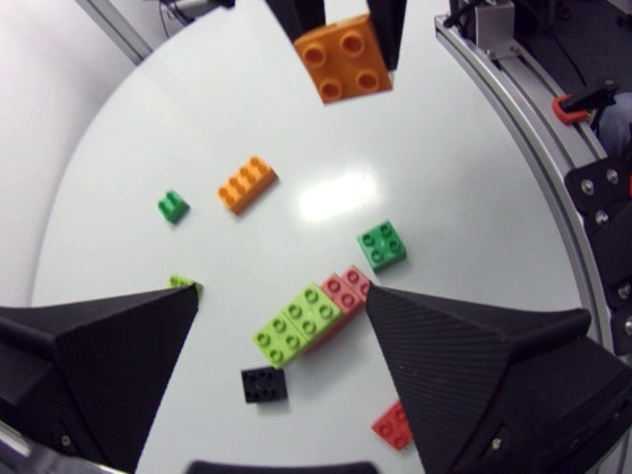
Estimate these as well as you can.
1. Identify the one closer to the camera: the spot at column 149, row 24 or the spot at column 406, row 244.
spot at column 406, row 244
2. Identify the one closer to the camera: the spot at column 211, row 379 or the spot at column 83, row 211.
spot at column 211, row 379
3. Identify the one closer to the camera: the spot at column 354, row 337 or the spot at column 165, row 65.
spot at column 354, row 337
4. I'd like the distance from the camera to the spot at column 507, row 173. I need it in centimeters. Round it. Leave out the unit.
24
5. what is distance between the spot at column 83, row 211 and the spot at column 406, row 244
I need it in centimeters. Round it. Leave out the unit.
55
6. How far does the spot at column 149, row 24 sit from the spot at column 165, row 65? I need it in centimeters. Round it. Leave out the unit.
77
